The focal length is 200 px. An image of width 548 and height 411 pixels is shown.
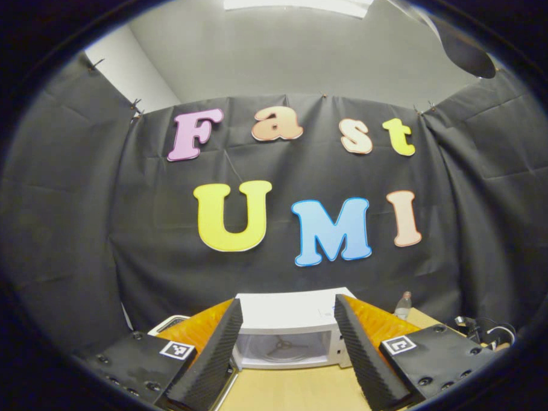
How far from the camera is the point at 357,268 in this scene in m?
0.78

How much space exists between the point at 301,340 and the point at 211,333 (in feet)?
2.24

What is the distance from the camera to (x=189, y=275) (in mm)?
734

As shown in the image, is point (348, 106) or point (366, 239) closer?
point (366, 239)

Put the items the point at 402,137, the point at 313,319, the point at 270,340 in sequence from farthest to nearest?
the point at 402,137
the point at 270,340
the point at 313,319

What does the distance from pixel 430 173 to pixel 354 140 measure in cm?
52.8

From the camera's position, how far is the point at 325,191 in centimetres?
84.3

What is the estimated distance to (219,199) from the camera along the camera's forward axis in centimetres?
82.5

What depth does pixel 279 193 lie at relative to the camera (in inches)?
33.28

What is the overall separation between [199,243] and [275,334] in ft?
1.75

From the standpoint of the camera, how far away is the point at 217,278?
74.3 cm

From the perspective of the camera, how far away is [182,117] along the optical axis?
92.1 cm

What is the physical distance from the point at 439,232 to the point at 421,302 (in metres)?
0.44

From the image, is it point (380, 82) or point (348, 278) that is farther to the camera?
point (380, 82)

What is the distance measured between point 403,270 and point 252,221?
2.574 feet

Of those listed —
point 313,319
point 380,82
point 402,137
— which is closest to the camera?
point 313,319

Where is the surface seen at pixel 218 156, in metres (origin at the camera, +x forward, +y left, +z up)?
(0.881, 0.269, 0.271)

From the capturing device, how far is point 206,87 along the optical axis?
75.52 inches

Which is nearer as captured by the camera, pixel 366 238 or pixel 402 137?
pixel 366 238

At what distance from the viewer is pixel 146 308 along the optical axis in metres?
0.67

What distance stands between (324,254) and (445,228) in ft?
2.40

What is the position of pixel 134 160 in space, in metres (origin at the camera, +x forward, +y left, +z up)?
(0.834, 0.775, 0.290)

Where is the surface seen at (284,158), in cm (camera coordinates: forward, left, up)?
(87.4, -4.6, 24.8)
